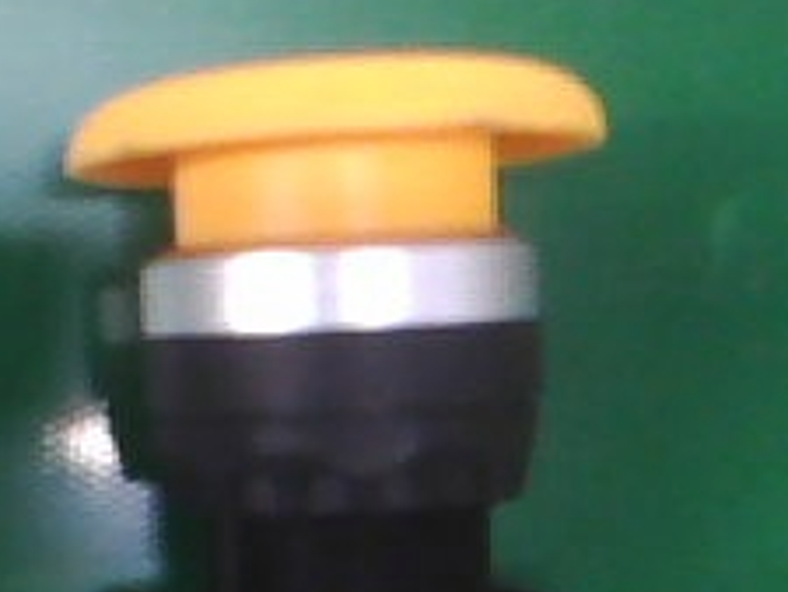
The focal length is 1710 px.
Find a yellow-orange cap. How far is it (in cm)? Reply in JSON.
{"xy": [386, 145], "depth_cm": 11.8}
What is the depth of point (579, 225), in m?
0.147
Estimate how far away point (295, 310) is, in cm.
11.6
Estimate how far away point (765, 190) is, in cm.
14.8
